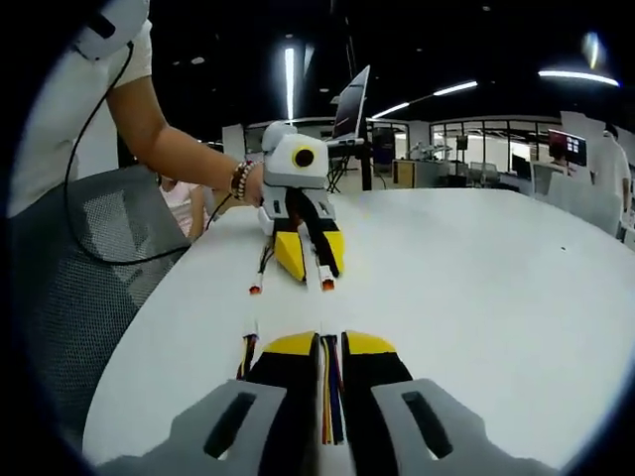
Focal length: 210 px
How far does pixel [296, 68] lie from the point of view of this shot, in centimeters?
~271.3 centimeters
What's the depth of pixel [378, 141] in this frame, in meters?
~5.171 meters
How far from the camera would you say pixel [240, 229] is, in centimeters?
~35.3 centimeters
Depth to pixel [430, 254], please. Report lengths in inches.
~8.8 inches
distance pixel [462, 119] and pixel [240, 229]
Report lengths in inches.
~250.4 inches
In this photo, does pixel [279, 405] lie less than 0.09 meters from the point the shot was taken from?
Yes
